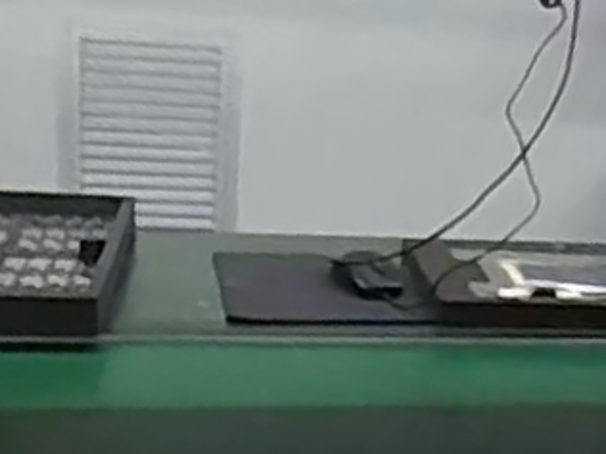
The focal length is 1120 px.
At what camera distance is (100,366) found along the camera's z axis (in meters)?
1.047

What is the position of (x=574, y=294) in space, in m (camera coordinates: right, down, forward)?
(0.277, 0.068, 1.121)

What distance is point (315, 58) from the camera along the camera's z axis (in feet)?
9.687

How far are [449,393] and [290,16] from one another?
6.500 feet

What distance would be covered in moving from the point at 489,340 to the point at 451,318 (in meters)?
0.046

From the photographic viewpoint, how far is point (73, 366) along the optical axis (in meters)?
1.051

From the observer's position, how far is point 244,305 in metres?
1.129

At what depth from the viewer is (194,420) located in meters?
1.063

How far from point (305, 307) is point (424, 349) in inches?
5.01

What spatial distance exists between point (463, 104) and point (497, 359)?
5.900 feet

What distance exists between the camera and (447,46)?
9.325 feet

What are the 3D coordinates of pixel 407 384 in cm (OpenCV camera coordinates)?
(10.2, 15.3, 107.8)

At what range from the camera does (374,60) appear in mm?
2913

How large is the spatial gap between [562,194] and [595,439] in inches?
32.04

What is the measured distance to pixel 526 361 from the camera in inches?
44.13

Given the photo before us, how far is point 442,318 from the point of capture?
1.098 m

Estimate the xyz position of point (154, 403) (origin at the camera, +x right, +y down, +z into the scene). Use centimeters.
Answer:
(-13.4, 16.3, 103.8)
